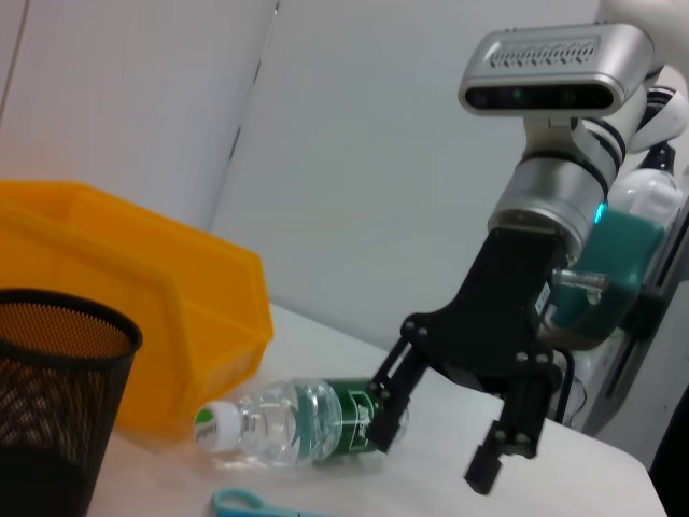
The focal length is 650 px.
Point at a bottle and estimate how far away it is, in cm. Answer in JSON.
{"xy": [299, 420], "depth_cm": 46.2}
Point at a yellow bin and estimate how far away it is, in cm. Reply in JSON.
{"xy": [190, 288], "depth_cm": 55.8}
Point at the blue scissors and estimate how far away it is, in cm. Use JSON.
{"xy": [230, 501], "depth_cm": 40.7}
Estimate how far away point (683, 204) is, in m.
1.85
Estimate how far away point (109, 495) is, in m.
0.38
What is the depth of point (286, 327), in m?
0.79
